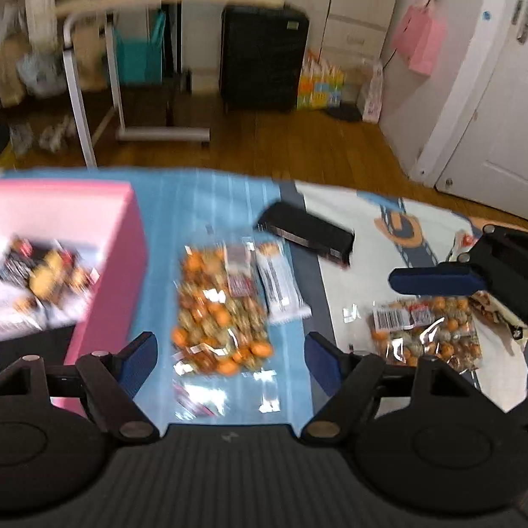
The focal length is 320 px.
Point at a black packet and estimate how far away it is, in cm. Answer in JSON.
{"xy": [309, 235], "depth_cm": 38.1}
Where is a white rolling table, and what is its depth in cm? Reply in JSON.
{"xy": [116, 78], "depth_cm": 96.0}
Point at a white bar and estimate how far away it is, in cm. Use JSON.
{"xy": [281, 286], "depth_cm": 32.9}
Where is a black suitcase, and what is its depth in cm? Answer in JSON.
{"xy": [262, 56], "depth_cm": 114.6}
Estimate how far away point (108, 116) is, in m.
1.001
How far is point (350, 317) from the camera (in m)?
0.330
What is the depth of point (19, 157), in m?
1.126
